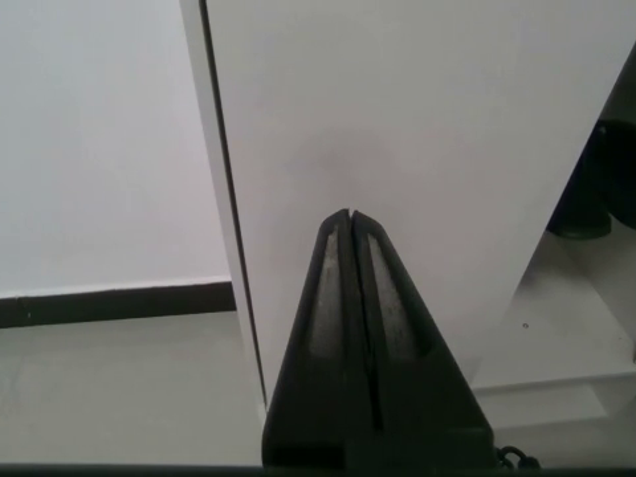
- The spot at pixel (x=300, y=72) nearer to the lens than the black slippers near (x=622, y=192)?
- Yes
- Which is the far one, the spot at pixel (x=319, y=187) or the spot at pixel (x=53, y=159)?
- The spot at pixel (x=53, y=159)
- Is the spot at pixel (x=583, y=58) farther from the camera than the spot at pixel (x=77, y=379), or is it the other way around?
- The spot at pixel (x=77, y=379)
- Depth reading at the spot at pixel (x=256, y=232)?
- 32.5 cm
